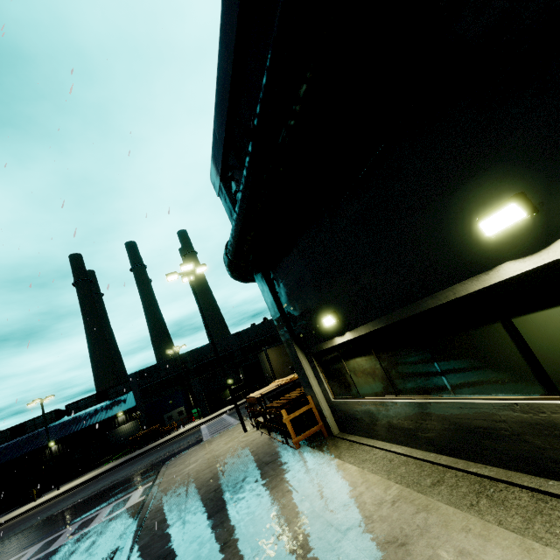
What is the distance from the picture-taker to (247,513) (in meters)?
6.14

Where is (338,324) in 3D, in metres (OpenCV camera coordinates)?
(1.45, 1.10, 6.97)

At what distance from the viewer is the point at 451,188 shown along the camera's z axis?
11.8 feet

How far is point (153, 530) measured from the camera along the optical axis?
7547 millimetres

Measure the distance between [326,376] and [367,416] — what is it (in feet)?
6.11

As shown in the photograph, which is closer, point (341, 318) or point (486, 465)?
point (486, 465)

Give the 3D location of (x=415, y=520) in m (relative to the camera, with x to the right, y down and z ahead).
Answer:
(1.84, 3.27, 3.81)

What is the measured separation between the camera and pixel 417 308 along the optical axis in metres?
4.63

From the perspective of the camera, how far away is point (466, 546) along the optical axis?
311 cm

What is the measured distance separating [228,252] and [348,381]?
17.5 ft

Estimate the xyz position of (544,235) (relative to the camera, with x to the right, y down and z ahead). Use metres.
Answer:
(2.74, -0.46, 2.90)

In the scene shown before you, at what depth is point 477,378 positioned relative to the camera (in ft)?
13.8

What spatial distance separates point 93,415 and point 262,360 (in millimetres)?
37020

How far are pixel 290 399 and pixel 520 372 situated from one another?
852 centimetres

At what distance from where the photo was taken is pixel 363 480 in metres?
5.32

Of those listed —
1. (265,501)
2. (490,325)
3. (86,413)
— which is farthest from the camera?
(86,413)

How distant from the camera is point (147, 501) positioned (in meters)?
10.4

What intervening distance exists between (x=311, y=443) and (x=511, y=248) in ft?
27.5

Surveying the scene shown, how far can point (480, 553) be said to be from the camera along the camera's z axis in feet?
9.73

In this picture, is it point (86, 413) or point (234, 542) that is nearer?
point (234, 542)

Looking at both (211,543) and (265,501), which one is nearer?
(211,543)

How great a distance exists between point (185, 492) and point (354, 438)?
6.33m

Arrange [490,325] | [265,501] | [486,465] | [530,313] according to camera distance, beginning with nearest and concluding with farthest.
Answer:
1. [530,313]
2. [490,325]
3. [486,465]
4. [265,501]
